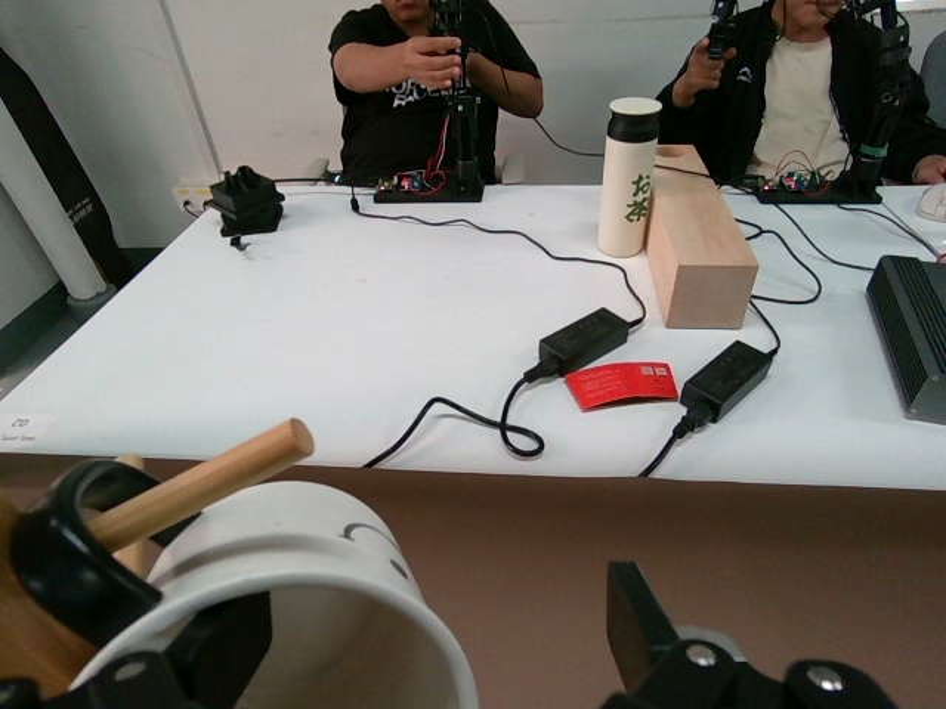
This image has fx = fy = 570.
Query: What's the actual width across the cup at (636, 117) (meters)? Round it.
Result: Approximately 0.06 m.
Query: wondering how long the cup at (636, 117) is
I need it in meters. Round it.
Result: Approximately 0.22 m.
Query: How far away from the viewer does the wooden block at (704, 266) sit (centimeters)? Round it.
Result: Approximately 66 cm.
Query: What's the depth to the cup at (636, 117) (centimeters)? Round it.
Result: Approximately 74 cm.
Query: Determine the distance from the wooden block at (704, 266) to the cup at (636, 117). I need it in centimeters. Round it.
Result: Approximately 22 cm.
